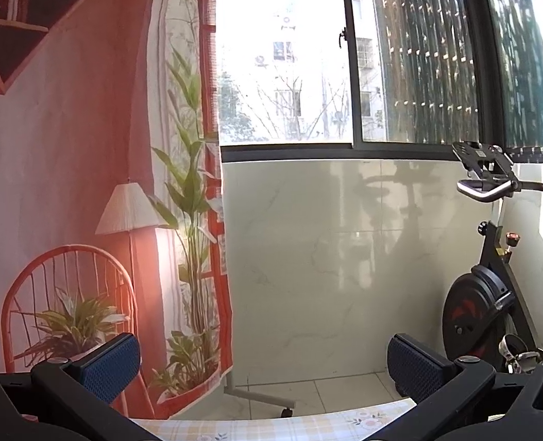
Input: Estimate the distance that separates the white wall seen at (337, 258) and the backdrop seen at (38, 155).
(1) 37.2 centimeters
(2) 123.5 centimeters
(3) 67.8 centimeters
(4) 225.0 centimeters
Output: (2) 123.5 centimeters
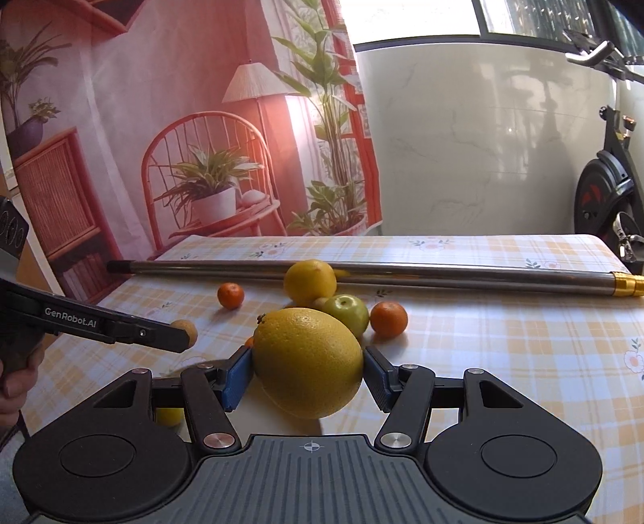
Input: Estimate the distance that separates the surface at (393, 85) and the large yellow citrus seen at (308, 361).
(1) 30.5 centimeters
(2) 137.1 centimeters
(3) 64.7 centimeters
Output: (2) 137.1 centimeters
